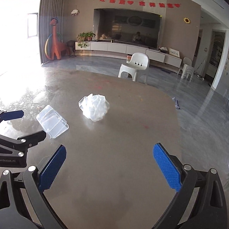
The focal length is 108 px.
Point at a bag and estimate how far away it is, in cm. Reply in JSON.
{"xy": [95, 107], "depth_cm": 26.7}
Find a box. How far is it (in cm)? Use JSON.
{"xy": [52, 123], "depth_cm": 25.4}
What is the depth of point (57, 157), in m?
0.086
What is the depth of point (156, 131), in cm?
27.6
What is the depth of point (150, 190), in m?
0.162
